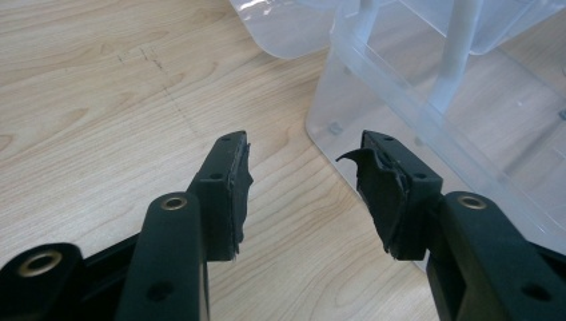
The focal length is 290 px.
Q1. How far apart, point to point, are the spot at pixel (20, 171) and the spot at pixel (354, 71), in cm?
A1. ~23.0 centimeters

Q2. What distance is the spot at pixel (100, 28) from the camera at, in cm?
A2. ~27.2 centimeters

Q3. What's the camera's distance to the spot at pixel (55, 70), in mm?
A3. ~241 millimeters

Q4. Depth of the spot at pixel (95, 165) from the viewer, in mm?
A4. ~207 millimeters

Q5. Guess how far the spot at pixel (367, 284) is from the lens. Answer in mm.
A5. ~198 millimeters

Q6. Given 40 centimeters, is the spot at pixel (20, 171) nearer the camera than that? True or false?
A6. true

